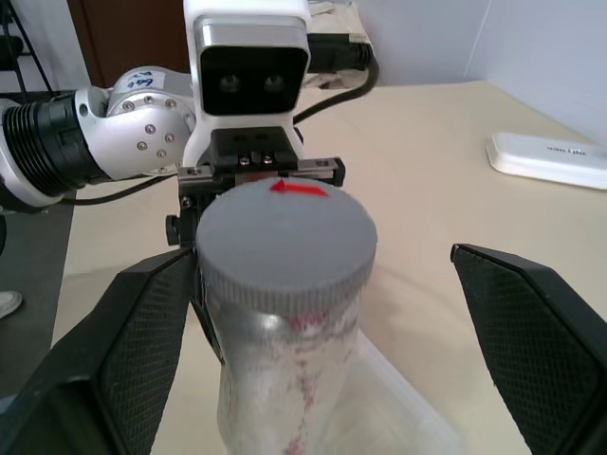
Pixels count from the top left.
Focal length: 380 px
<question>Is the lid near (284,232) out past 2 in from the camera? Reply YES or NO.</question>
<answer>YES</answer>
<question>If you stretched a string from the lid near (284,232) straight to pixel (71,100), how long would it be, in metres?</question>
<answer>around 0.20 m</answer>
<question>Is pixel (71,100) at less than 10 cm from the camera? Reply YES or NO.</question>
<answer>NO</answer>
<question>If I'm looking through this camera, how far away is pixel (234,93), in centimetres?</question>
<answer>around 15 cm</answer>
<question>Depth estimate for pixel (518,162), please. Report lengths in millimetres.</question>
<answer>around 541 mm</answer>
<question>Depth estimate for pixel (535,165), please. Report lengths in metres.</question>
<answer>around 0.54 m</answer>
